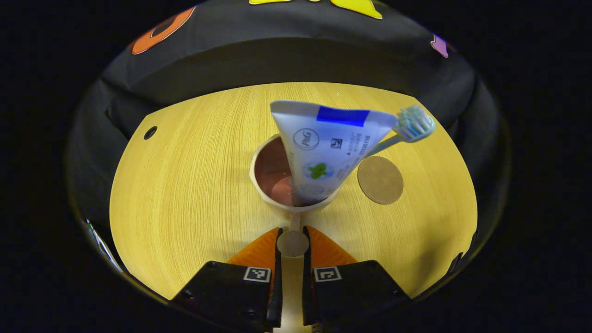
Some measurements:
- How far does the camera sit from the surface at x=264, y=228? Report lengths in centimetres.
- 16.0 cm
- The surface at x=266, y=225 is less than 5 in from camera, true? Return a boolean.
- false
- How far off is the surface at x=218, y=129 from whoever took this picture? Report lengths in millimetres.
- 241 mm
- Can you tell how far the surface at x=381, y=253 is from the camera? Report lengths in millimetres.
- 140 mm
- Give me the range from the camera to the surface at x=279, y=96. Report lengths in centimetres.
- 29.9 cm
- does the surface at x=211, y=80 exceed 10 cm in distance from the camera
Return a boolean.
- true
